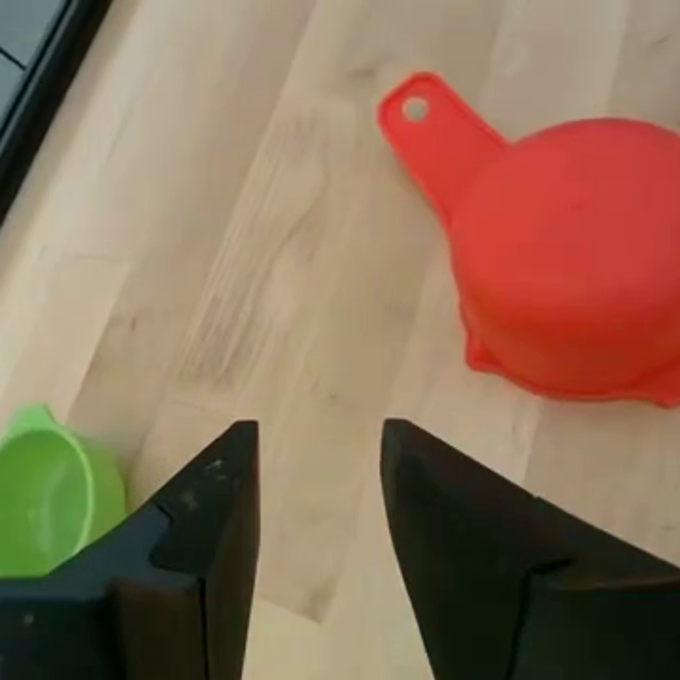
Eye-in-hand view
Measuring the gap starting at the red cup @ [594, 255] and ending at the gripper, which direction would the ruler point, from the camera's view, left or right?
left

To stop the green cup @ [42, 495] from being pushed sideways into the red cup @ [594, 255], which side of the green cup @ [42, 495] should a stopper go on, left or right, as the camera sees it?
right

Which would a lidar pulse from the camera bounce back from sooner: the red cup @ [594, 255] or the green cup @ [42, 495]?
the red cup

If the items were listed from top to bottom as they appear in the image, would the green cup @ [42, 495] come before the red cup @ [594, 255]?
no

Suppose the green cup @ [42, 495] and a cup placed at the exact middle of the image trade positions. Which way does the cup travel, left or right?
left

